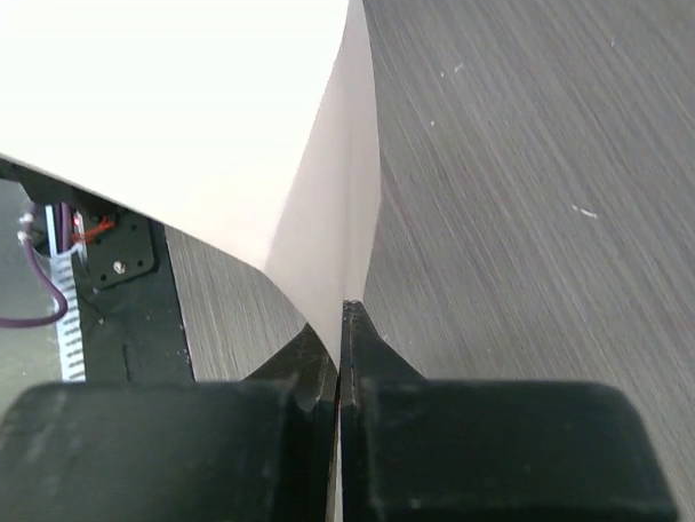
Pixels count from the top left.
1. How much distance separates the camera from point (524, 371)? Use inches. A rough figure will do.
14 inches
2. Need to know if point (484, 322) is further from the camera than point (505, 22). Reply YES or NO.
NO
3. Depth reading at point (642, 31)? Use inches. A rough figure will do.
16 inches
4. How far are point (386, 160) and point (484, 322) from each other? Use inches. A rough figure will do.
7 inches
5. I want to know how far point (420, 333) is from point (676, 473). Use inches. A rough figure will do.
8 inches
